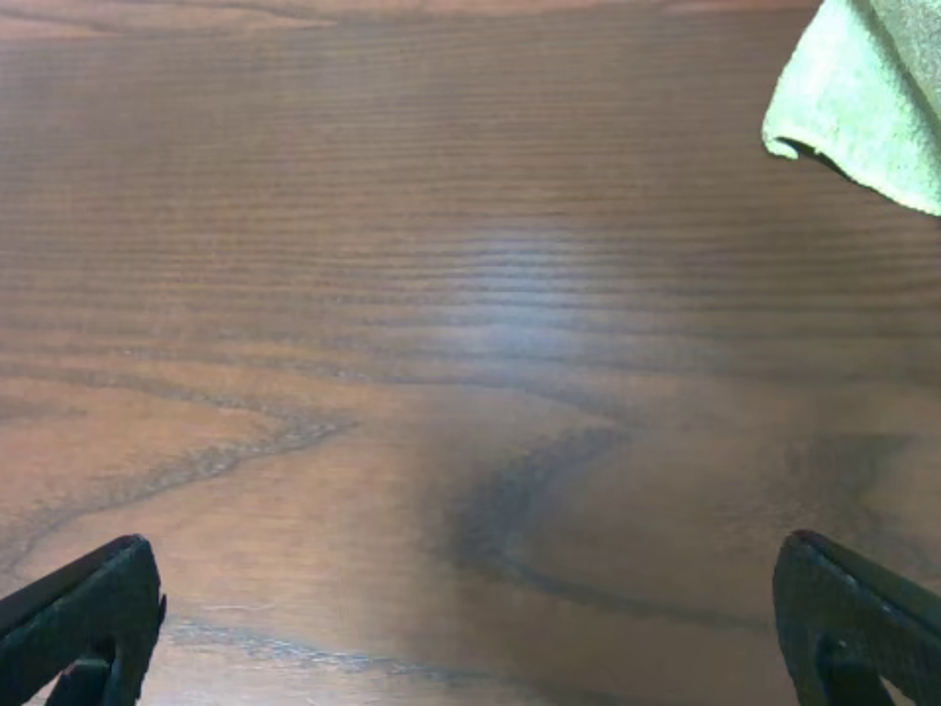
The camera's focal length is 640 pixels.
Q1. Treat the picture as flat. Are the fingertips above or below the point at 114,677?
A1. above

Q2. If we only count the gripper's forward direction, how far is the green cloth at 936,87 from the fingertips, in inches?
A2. 5.1

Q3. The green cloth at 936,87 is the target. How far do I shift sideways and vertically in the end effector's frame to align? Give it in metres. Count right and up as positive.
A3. [+0.139, +0.065]

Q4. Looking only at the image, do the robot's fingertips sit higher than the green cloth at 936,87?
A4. no

